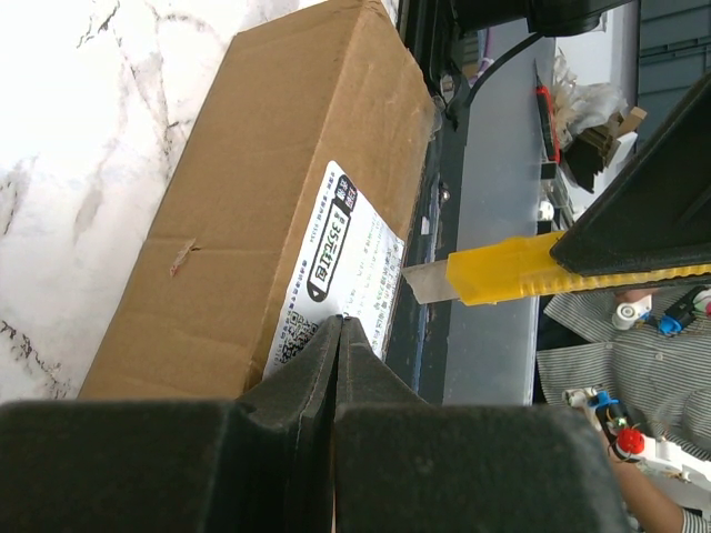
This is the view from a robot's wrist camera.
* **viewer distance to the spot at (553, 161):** 79.2 centimeters
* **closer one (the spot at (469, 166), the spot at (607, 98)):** The spot at (469, 166)
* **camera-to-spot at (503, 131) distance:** 58.1 centimeters
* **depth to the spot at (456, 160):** 43.2 centimeters
